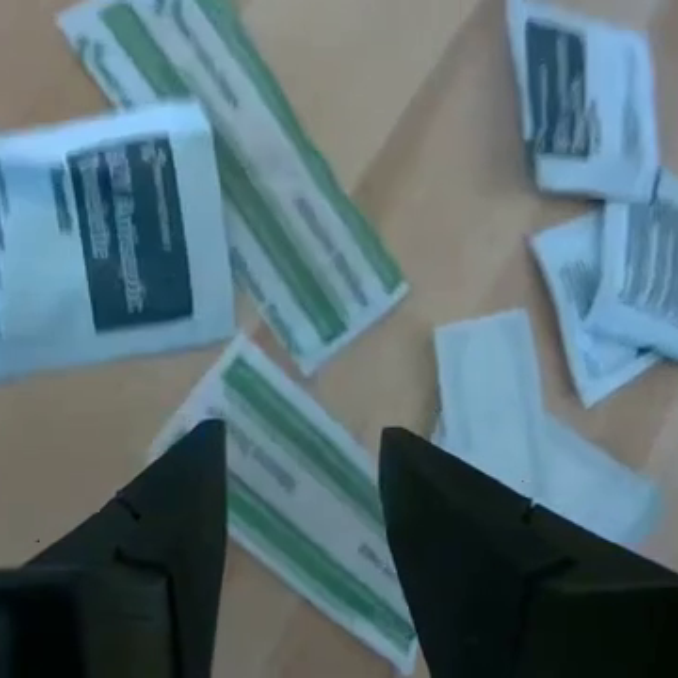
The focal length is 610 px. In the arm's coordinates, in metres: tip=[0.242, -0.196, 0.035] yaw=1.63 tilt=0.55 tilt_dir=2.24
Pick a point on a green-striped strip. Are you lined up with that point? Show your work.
Green-striped strip: pixel (257, 217)
Spot straight below the gripper: (248, 427)
Gap right in the picture ≈ 0.002 m
Gap up in the picture ≈ 0.046 m
Picture right, in the arm's axes = (cos(yaw), sin(yaw)) = (cos(1.63), sin(1.63)) = (-0.059, 0.998)
Picture up, in the arm's axes = (-sin(yaw), cos(yaw)) = (-0.998, -0.059)
Move = gap right × picture right + gap up × picture up = 0.002 × (-0.059, 0.998) + 0.046 × (-0.998, -0.059) = (-0.046, -0.001) m
Target = tip + move = (0.242, -0.196) + (-0.046, -0.001) = (0.196, -0.197) m
Length of the move = √((-0.046)² + (-0.001)²) = 0.046 m
Lined up (within 0.02 m)? 0.046 ≥ 0.02, so no
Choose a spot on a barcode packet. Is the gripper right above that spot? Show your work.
Barcode packet: pixel (661, 302)
Spot straight below the gripper: (248, 427)
Gap right in the picture ≈ 0.125 m
Gap up in the picture ≈ 0.029 m
Picture right, in the arm's axes = (cos(yaw), sin(yaw)) = (cos(1.63), sin(1.63)) = (-0.059, 0.998)
Picture up, in the arm's axes = (-sin(yaw), cos(yaw)) = (-0.998, -0.059)
Move = gap right × picture right + gap up × picture up = 0.125 × (-0.059, 0.998) + 0.029 × (-0.998, -0.059) = (-0.036, 0.123) m
Target = tip + move = (0.242, -0.196) + (-0.036, 0.123) = (0.206, -0.073) m
Length of the move = √((-0.036)² + 0.123²) = 0.128 m
Lined up (within 0.02 m)? 0.128 ≥ 0.02, so no
